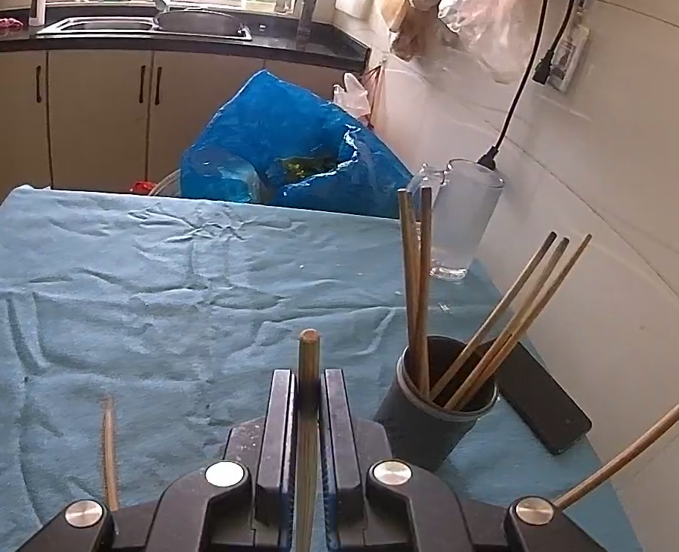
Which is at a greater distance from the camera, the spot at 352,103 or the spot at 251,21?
spot at 251,21
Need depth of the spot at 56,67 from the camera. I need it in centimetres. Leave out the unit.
116.6
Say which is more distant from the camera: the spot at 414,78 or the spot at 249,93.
spot at 414,78
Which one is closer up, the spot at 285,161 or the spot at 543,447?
spot at 543,447
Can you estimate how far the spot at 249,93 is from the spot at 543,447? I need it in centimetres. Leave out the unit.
74.5
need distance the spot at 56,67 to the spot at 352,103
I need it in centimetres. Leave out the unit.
97.9
